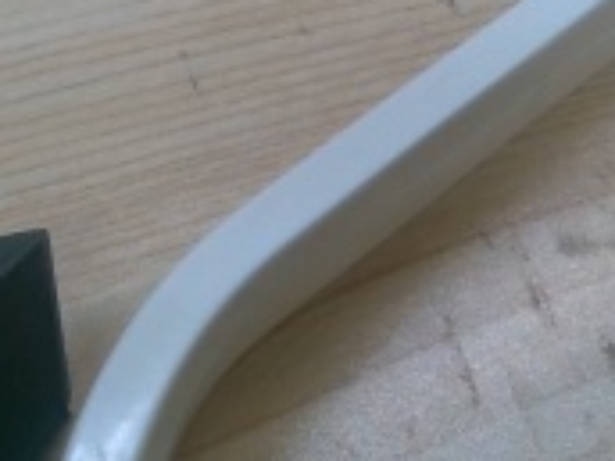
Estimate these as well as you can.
The actual distance between the spot at pixel 134,191 and the spot at pixel 438,251 is close to 4.4 centimetres.
The spot at pixel 438,251 has a depth from the camera of 10.5 centimetres.
As the crow flies, the spot at pixel 359,83 to the spot at pixel 87,76 is 4.2 centimetres.
The distance from the camera to the spot at pixel 377,30 is 12.2 centimetres.
The range from the camera to the spot at pixel 430,412 is 9.6 centimetres.
Going straight from the spot at pixel 377,30 to the spot at pixel 430,412 covers 6.0 centimetres.
From the camera's viewpoint, the closer of the spot at pixel 87,76 and the spot at pixel 212,394 is the spot at pixel 212,394.
Looking through the camera, the spot at pixel 134,191 is about 11.2 centimetres away.
